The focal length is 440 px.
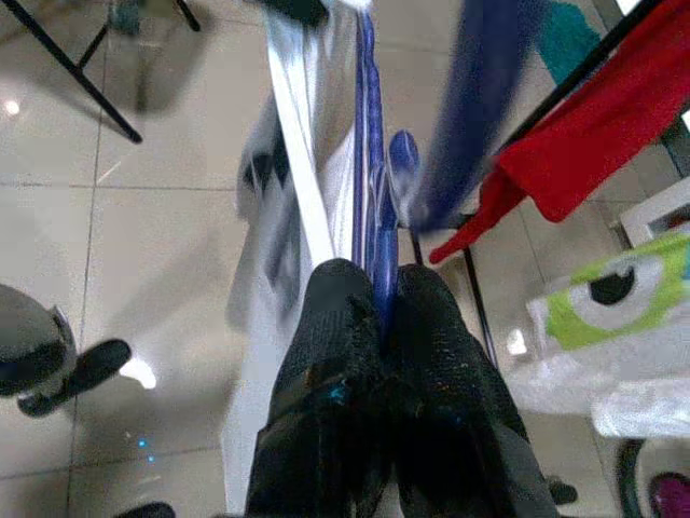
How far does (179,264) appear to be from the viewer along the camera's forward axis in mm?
862

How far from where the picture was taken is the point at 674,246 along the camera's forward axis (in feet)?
1.968

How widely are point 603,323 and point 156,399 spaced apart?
0.746m

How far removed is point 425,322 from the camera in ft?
0.234

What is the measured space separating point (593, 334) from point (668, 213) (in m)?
0.695

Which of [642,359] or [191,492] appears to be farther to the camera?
[191,492]

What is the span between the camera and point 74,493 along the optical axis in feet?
2.249

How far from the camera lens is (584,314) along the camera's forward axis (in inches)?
28.08

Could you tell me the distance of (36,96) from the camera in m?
0.907

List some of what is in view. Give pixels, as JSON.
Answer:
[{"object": "purple hanger", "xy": [372, 215]}]

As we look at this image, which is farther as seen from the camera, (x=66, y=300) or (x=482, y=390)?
(x=66, y=300)

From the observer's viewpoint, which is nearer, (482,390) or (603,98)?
(482,390)

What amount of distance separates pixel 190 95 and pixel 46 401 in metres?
0.687

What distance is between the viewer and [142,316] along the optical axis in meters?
0.808

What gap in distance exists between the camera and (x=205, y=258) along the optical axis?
881 mm

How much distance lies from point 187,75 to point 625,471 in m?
1.351

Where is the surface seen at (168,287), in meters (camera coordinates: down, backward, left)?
(0.065, -0.841, 0.337)

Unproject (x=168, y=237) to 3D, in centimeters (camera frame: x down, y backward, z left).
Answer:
(-3.1, -87.7, 35.2)
